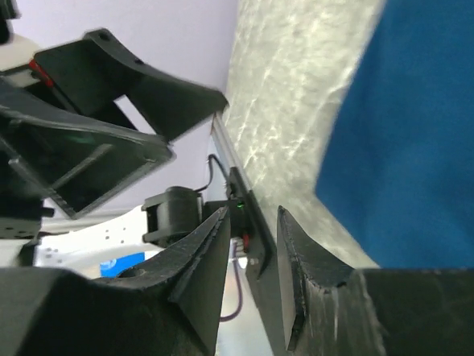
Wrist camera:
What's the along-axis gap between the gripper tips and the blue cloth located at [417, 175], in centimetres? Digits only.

3.4

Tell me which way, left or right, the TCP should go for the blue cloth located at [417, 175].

right

